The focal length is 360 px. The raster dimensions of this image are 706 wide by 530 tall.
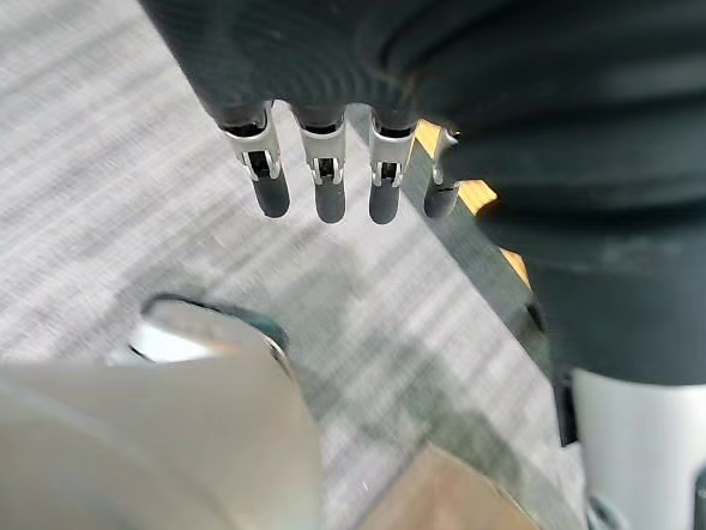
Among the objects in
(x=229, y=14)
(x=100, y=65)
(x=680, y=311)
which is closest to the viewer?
(x=680, y=311)

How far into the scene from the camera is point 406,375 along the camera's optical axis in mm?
551

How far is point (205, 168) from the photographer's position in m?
0.509

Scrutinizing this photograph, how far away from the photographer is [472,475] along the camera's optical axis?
44.9 cm

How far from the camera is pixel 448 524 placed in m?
0.412

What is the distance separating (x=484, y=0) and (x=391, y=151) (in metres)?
0.102

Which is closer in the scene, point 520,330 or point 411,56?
point 411,56

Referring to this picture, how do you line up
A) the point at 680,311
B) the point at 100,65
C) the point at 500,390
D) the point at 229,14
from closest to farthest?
the point at 680,311 < the point at 229,14 < the point at 100,65 < the point at 500,390

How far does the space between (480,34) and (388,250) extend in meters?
0.521

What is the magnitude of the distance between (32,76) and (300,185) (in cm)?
34.8

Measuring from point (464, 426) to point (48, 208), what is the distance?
649mm

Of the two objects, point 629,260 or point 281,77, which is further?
point 281,77

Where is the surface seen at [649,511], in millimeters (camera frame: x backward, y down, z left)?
(-52, 37, -45)

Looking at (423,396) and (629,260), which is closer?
(629,260)

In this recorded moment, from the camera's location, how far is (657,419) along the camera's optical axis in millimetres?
48

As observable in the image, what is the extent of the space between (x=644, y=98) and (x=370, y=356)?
0.523m

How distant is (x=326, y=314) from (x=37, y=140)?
1.378 ft

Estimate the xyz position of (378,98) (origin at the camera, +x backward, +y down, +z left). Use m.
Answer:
(-0.081, -0.037, -0.006)

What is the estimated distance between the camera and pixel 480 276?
0.607 m

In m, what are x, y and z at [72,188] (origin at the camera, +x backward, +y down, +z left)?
(-0.467, -0.094, 0.347)

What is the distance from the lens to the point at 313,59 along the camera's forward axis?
0.236 ft

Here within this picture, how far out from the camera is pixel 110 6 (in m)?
0.501

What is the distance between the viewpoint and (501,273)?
0.620 metres
